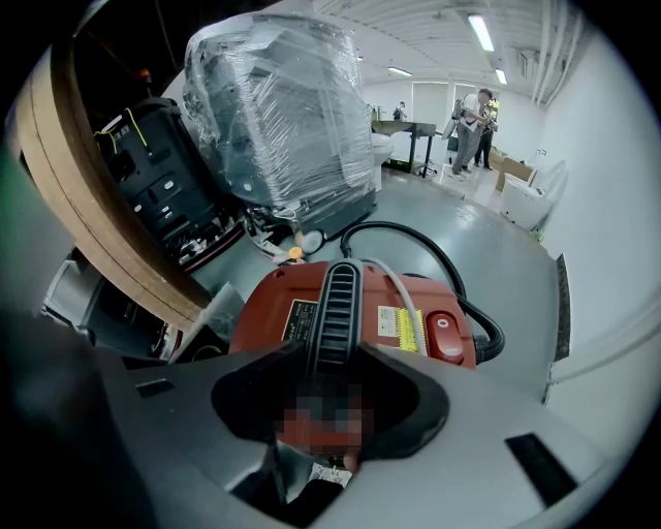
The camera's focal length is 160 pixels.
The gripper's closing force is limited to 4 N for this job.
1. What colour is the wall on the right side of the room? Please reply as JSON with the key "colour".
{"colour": "white"}
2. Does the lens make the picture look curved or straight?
Curved, with strong fisheye distortion.
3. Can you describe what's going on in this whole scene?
A wide-angle view from a gripper looks over a reddish machine with a black handle and hose on a grey floor. Behind it stands a large item wrapped in clear plastic, with dark equipment to the left. People are standing near tables at the far end of a white room.
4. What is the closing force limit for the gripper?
The gripper's closing force is limited to 4 N.
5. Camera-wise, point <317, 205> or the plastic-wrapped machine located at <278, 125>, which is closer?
plastic-wrapped machine located at <278, 125>
